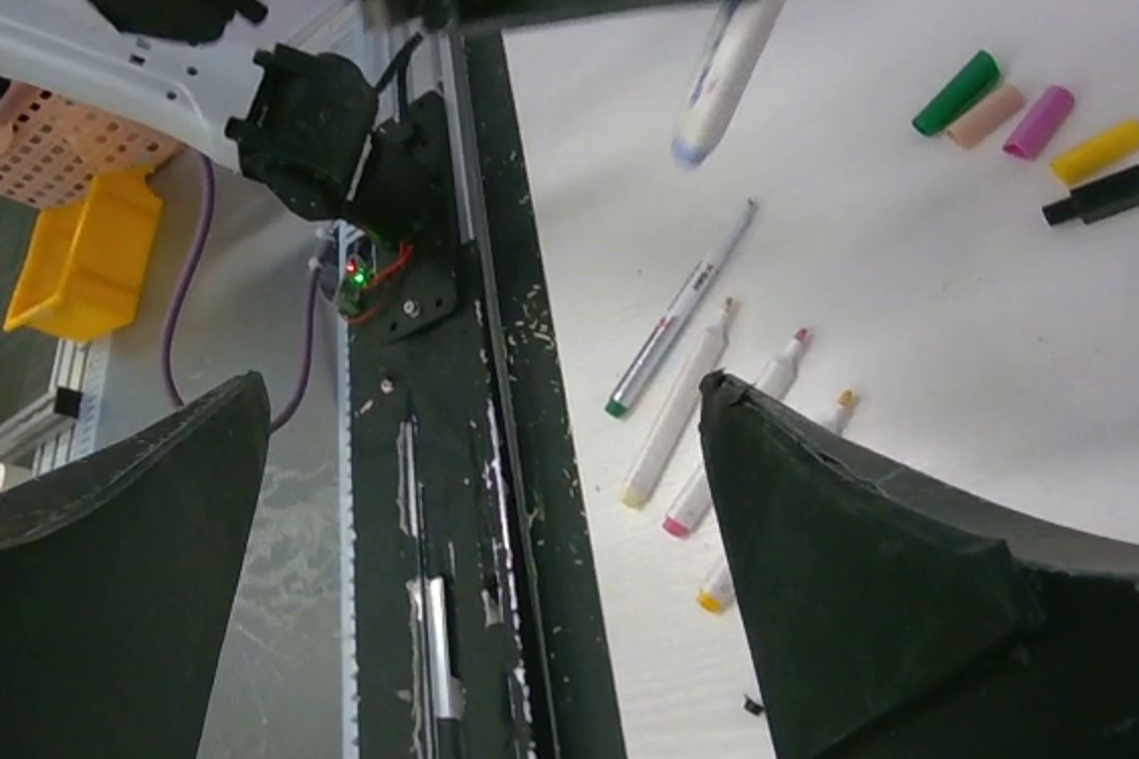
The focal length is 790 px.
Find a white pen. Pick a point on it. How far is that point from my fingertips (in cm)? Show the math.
Where the fingertips would meet: at (482, 384), depth ≈ 14.9 cm
White pen: at (683, 402), depth ≈ 38.1 cm
Forward = object depth − fingertip depth = 38.1 − 14.9 = 23.2 cm
Right of the fingertips ≈ 9.4 cm
Down from the fingertips ≈ 3.5 cm
Total distance = √(forward² + right² + down²) = √(23.2² + 9.4² + 3.5²) = 25.3 cm
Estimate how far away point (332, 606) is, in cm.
47.6
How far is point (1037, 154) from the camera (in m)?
0.325
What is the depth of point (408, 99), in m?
0.626
